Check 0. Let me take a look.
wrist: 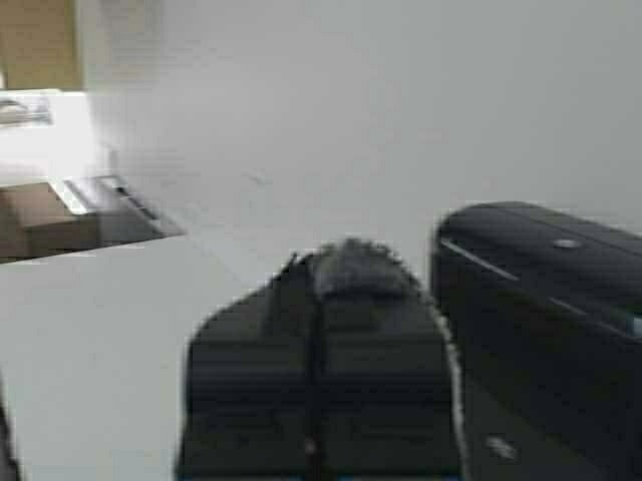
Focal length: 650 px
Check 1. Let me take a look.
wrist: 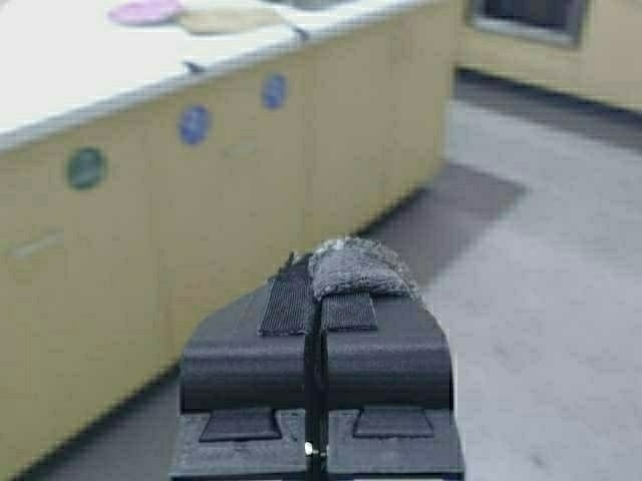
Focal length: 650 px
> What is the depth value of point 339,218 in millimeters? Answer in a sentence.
Relative to the camera, point 339,218 sits at a depth of 2049 millimeters.
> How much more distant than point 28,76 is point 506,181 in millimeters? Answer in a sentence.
Point 506,181 sits deeper in the scene than point 28,76, by 1421 millimeters.
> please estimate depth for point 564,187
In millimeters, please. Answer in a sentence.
Relative to the camera, point 564,187 sits at a depth of 2651 millimeters.
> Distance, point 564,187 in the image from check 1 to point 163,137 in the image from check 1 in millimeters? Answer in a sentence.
Point 564,187 in the image from check 1 and point 163,137 in the image from check 1 are 1822 millimeters apart.
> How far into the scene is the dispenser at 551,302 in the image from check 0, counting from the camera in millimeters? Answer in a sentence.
The range from the camera to the dispenser at 551,302 in the image from check 0 is 476 millimeters.
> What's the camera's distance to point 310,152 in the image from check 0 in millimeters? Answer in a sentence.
Measured from the camera, point 310,152 in the image from check 0 is 1061 millimeters away.
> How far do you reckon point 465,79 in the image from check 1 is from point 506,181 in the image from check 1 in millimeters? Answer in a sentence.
Measured in 3D, the distance from point 465,79 in the image from check 1 to point 506,181 in the image from check 1 is 1159 millimeters.
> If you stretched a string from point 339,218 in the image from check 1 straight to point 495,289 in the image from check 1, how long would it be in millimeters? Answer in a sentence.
The straight-line distance between point 339,218 in the image from check 1 and point 495,289 in the image from check 1 is 545 millimeters.
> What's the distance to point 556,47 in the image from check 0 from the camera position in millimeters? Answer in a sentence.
The z-distance from the camera to point 556,47 in the image from check 0 is 597 millimeters.
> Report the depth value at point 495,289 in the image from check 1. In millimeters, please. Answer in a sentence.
The picture puts point 495,289 in the image from check 1 at a depth of 2072 millimeters.
